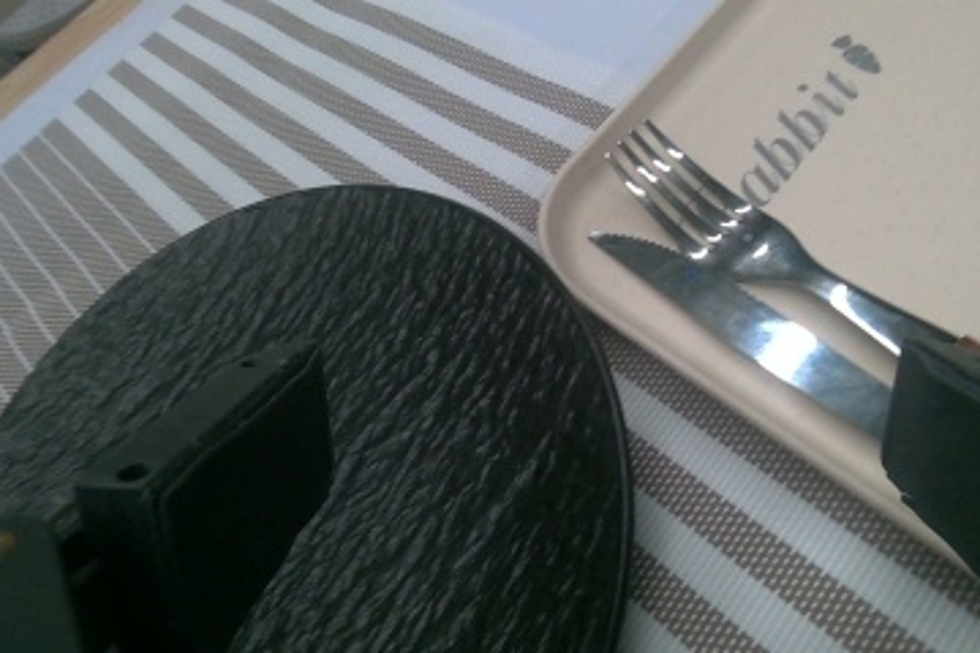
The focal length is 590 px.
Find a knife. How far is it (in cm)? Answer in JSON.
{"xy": [739, 319], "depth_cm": 16.5}
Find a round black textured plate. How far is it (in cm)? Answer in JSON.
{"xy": [458, 553], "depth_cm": 15.0}
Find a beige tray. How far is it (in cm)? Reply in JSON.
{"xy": [945, 197], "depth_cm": 16.7}
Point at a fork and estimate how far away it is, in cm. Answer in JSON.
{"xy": [730, 238], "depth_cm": 17.7}
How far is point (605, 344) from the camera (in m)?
0.177
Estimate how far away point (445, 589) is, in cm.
14.7
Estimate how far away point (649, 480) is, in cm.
15.7
